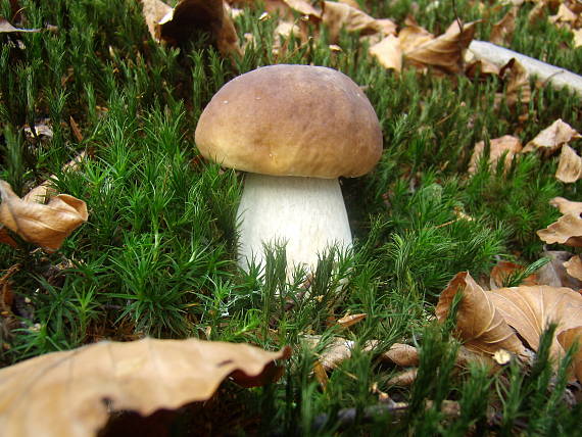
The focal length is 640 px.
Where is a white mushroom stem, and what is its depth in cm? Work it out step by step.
Pixel: (291, 219)
Opposite edges: (239, 220), (346, 217)
Span in the image = sqrt((346 - 239)^2 + (220 - 217)^2) = 107 px
Actual span ≈ 5.1 cm
Depth = focal length * actual span / span in the image = 640 * 5.1 / 107 = 30.5 cm
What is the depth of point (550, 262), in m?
0.331
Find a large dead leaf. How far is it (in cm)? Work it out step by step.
Pixel: (478, 318)
Opposite edges: (448, 284), (521, 355)
Span in the image = sqrt((521 - 448)^2 + (355 - 284)^2) = 102 px
Actual span ≈ 4.0 cm
Depth = focal length * actual span / span in the image = 640 * 4.0 / 102 = 25.1 cm
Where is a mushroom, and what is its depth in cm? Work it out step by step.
Pixel: (291, 156)
Opposite edges: (287, 66), (295, 266)
Span in the image = sqrt((295 - 287)^2 + (266 - 66)^2) = 200 px
Actual span ≈ 8.8 cm
Depth = focal length * actual span / span in the image = 640 * 8.8 / 200 = 28.2 cm
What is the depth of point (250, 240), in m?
0.305
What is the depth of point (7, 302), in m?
0.238
